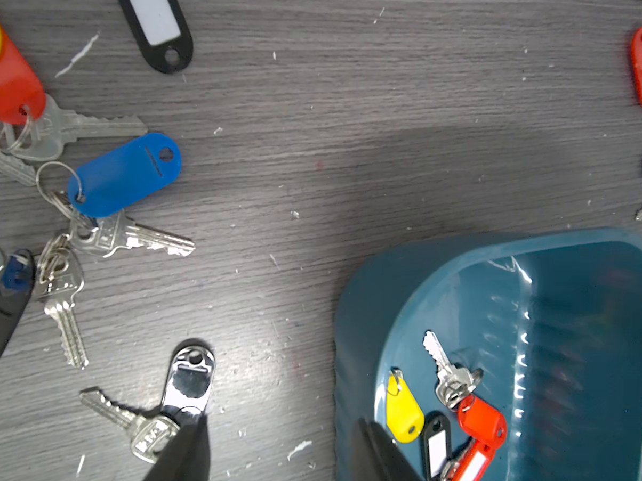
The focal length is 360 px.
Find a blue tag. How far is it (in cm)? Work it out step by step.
Location: (138, 169)
Edge pixels: (71, 202), (178, 149)
Span in the image = √((178 − 71)² + (202 − 149)²) = 119 px
Real span ≈ 5.0 cm
Depth = focal length × real span ÷ span in the image = 360 × 5.0 ÷ 119 = 15.1 cm
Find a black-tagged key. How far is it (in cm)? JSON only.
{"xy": [10, 300], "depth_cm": 14.0}
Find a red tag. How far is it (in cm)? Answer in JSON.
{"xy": [6, 87], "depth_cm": 13.6}
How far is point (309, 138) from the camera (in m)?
0.179
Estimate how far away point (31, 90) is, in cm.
13.9
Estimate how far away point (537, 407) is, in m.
0.238
